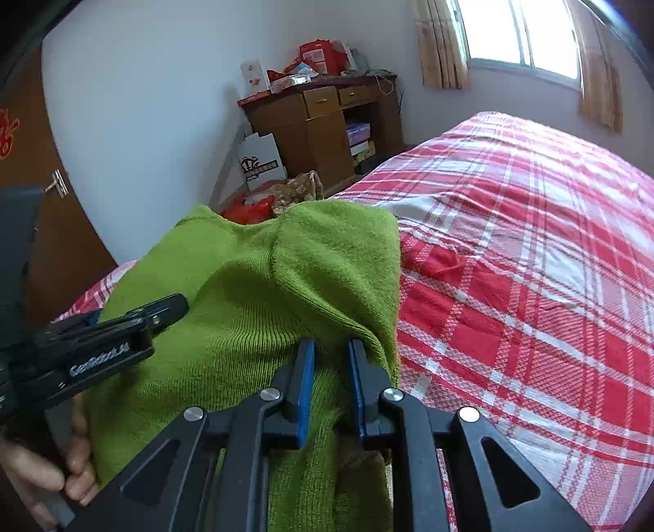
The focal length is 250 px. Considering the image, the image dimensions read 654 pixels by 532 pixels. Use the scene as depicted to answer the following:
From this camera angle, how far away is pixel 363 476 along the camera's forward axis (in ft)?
0.237

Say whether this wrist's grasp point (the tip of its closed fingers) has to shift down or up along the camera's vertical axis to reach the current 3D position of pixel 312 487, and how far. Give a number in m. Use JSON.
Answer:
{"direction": "down", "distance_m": 0.035}

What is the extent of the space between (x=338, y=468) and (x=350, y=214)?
0.133 metres

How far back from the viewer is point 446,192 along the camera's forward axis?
222mm

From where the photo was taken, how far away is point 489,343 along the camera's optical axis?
111 mm

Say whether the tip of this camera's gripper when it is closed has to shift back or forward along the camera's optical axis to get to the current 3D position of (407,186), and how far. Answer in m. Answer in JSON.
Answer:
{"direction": "forward", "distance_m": 0.127}

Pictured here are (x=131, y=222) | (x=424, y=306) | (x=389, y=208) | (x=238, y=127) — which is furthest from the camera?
(x=238, y=127)

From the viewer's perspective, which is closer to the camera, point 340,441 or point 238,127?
point 340,441

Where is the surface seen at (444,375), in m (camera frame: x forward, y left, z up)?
(0.106, -0.055, -0.045)

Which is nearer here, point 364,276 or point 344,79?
point 364,276

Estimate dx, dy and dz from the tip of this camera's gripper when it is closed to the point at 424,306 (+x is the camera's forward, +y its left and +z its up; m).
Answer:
(0.007, -0.053, 0.023)

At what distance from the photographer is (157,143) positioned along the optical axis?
105.3cm

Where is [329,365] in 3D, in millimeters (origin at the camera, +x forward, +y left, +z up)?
(99, 0, -34)

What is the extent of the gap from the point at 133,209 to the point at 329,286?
157.7 cm

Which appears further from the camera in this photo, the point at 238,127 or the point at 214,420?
the point at 238,127

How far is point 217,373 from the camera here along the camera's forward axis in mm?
94

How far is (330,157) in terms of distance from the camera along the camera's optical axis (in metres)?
1.387

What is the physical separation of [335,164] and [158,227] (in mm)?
1175

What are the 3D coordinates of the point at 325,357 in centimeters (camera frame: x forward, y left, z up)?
(10.1, 0.2, -3.1)

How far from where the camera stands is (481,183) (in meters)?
0.229

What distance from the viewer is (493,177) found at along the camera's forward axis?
0.783 ft

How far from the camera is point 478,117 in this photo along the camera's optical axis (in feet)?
2.123

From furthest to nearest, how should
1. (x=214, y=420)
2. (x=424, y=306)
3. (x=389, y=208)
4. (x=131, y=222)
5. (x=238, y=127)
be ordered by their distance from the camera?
(x=238, y=127) > (x=131, y=222) > (x=389, y=208) > (x=424, y=306) > (x=214, y=420)

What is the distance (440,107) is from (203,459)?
2.242 meters

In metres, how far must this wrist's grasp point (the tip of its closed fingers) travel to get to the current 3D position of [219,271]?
0.078

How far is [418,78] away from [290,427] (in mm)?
2271

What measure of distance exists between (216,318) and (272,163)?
5.208 ft
